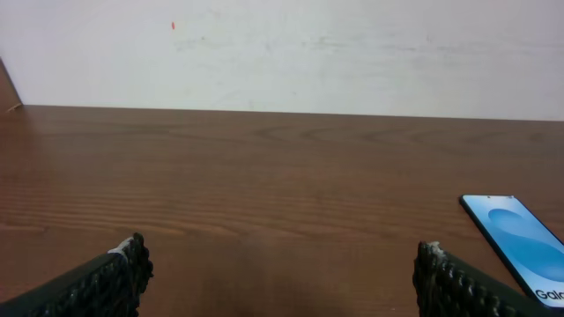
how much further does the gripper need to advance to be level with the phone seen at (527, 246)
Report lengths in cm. 16.4 cm.
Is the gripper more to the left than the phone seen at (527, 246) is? Yes.
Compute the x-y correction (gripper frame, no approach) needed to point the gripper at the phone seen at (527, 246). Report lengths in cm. 26.4 cm to the right, then 14.8 cm down.
